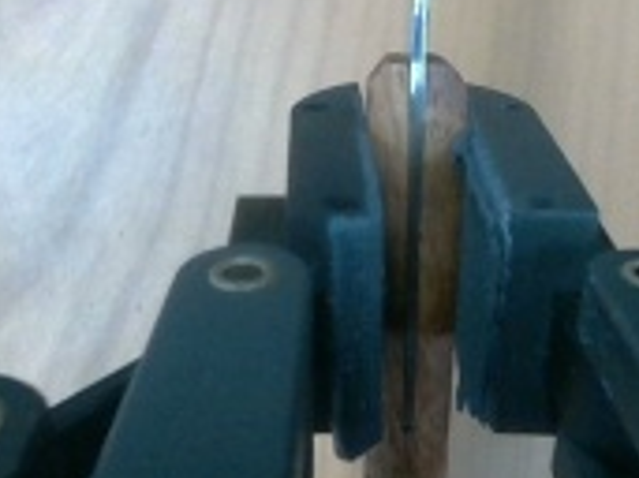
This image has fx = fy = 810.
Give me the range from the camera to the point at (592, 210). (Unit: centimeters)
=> Approx. 8.2 cm
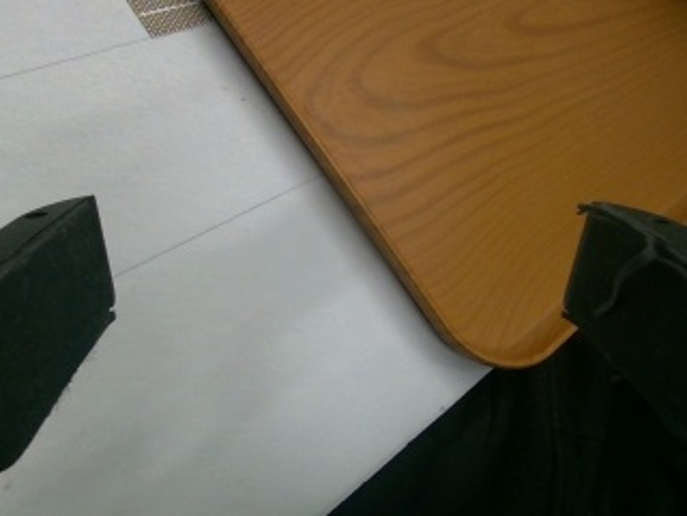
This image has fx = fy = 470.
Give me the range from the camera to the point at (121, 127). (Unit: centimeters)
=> Approx. 17.8 cm
